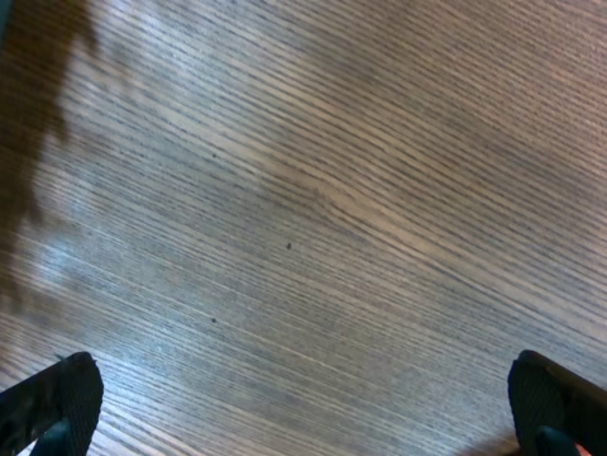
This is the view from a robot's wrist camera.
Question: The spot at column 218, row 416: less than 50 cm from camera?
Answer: Yes.

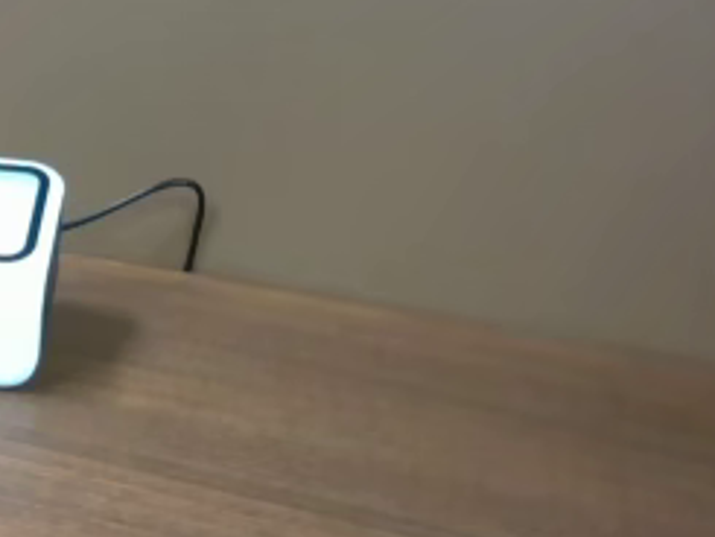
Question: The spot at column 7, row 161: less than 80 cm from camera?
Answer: Yes.

